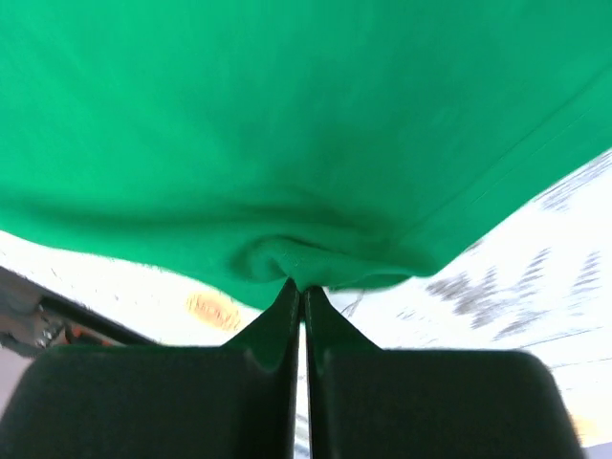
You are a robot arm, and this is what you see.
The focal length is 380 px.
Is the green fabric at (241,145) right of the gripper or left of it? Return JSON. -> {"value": "left"}
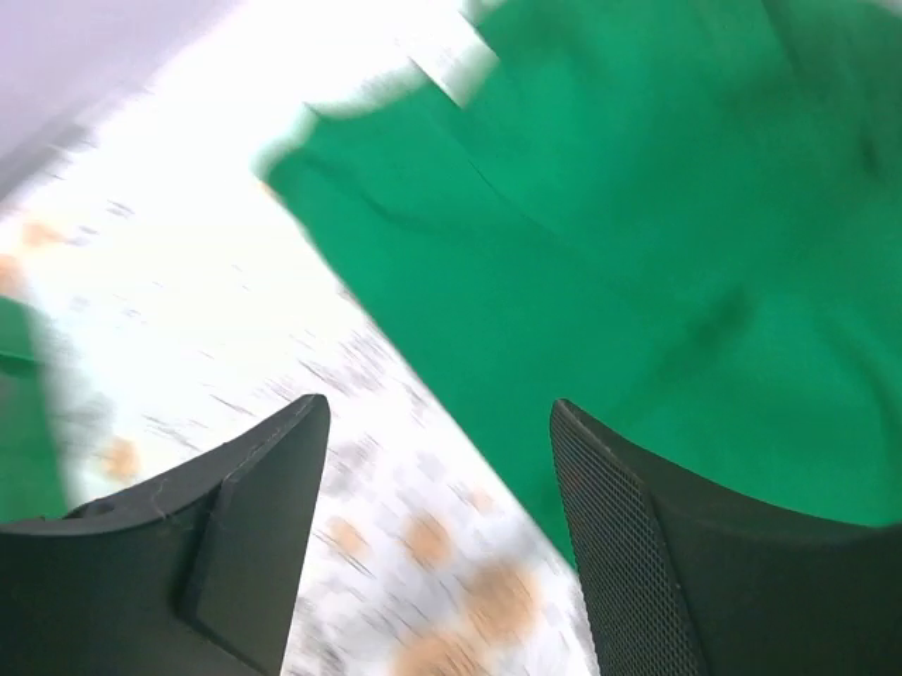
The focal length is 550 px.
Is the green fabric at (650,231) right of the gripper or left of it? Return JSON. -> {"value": "right"}
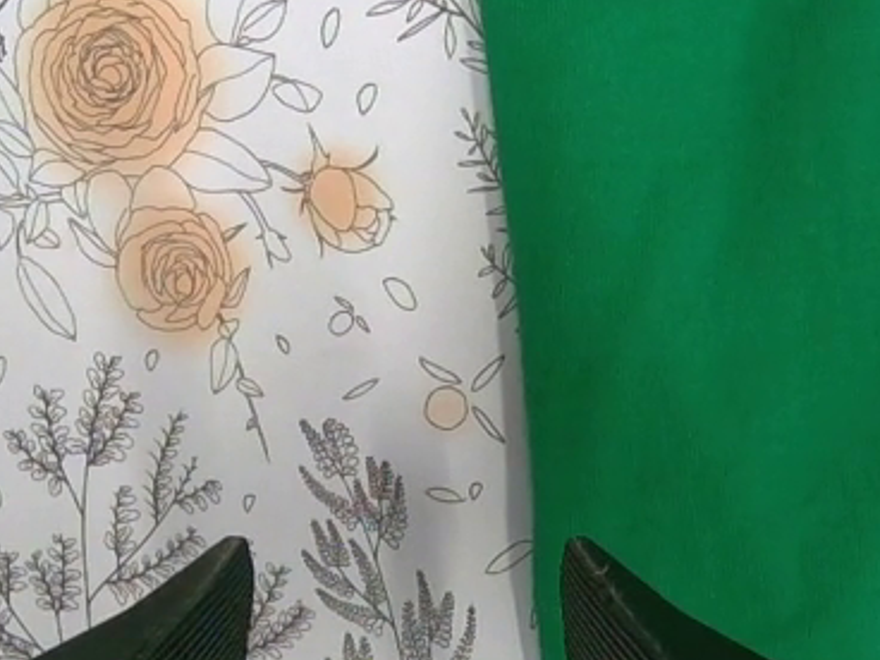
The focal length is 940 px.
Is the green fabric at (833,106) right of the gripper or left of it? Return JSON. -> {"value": "right"}
